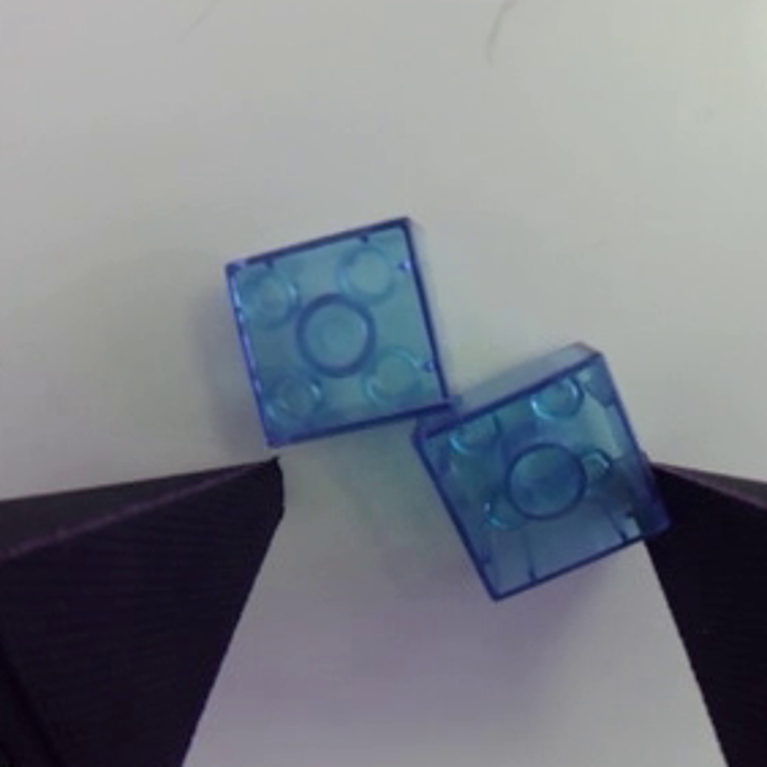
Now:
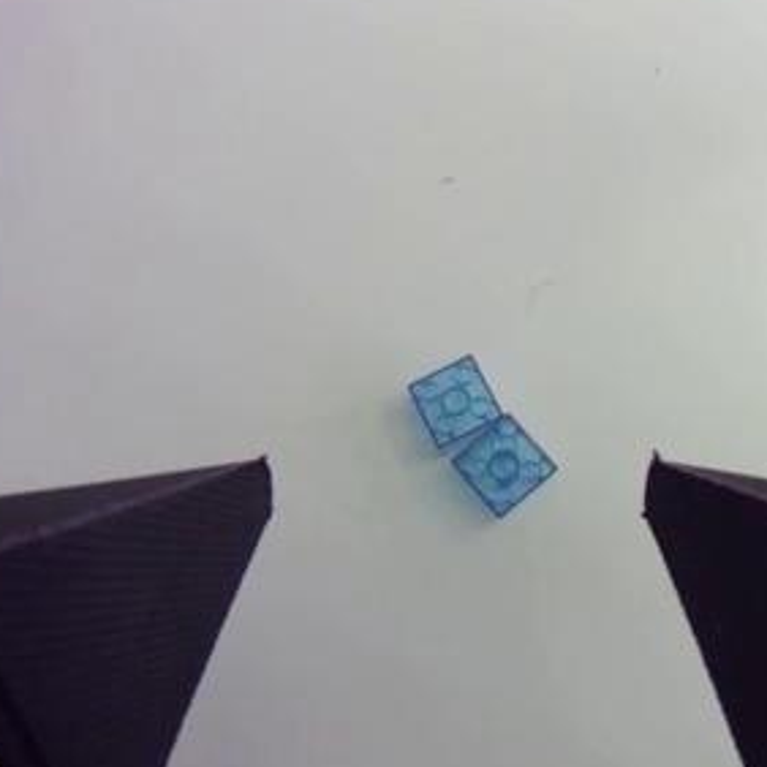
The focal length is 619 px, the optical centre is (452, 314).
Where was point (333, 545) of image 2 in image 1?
hidden
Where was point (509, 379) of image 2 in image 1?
[447, 224]
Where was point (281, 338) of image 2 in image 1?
out of view
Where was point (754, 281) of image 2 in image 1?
out of view
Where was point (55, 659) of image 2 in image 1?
on the gripper
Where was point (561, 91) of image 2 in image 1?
out of view
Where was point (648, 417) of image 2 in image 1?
out of view
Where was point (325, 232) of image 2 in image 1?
out of view
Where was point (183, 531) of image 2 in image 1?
on the gripper
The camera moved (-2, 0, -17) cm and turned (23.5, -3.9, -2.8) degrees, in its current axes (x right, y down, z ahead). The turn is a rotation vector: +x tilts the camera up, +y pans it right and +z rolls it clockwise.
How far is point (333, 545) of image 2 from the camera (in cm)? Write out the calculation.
In image 1: hidden, so can't triangulate
Depth by eye ≈ 25.9 cm
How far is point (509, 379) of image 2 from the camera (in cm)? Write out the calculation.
In image 1: (447, 224)
Lens distortion: small
Without the rotation = (447, 224) rotated by (-23.5, 3.9, 2.8) degrees = (488, 484)
Disparity in y = 484 − 379 = 105 px
Pixels from centre = 484 − 314 = 170 px
Depth = (focal length × move down − pixels from centre × move ahead) / disparity = (619 × 0 − 170 × (-17)) / 105 = (0 − (-2890)) / 105 = 2890 / 105 = 27.5 cm
